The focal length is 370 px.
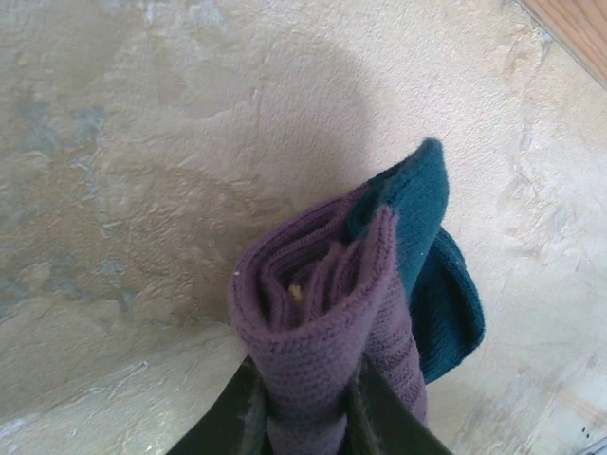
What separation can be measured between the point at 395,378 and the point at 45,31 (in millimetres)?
106

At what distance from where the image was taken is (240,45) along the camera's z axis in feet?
0.284

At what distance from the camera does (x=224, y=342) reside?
0.109 metres

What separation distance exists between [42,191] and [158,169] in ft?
0.077

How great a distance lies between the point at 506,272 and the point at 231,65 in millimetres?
172

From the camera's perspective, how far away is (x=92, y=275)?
0.084m

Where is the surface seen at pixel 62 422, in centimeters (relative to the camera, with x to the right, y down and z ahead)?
(-5.9, 4.9, 9.1)

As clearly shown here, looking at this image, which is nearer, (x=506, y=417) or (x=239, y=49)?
(x=239, y=49)

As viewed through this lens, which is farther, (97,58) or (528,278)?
(528,278)

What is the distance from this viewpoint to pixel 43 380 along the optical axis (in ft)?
0.281

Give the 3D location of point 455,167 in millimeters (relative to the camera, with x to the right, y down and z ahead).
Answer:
(60, -22, 142)

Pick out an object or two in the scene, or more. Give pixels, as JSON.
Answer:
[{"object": "purple sock", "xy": [318, 322]}]

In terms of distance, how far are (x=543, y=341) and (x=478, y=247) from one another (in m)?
0.133

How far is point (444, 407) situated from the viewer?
19.8cm

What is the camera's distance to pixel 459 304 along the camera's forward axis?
0.414ft

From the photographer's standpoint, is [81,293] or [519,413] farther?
[519,413]

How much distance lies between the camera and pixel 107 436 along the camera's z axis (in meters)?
0.098

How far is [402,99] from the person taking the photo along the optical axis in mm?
117
